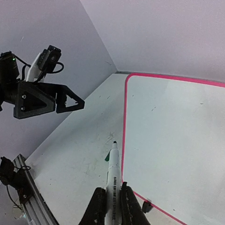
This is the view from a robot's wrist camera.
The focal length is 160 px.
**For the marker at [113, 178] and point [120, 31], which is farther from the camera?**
point [120, 31]

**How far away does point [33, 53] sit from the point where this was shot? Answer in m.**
approximately 0.667 metres

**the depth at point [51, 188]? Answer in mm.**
approximately 516 millimetres

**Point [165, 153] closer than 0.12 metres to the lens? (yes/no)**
no

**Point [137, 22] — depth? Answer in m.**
approximately 0.623 metres

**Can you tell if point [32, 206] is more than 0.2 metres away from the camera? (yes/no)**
yes

